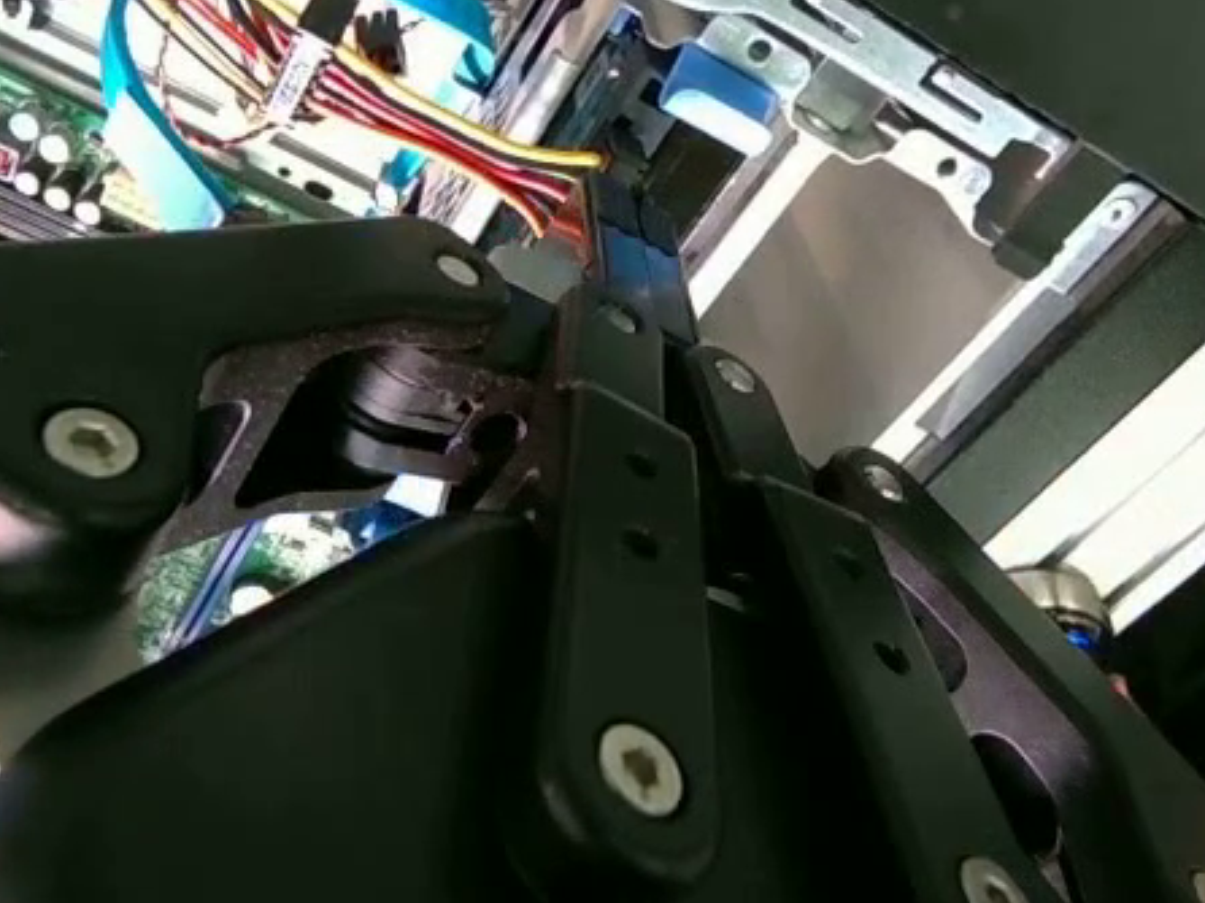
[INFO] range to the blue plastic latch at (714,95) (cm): 15.4
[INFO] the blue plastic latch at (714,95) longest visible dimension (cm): 1.7
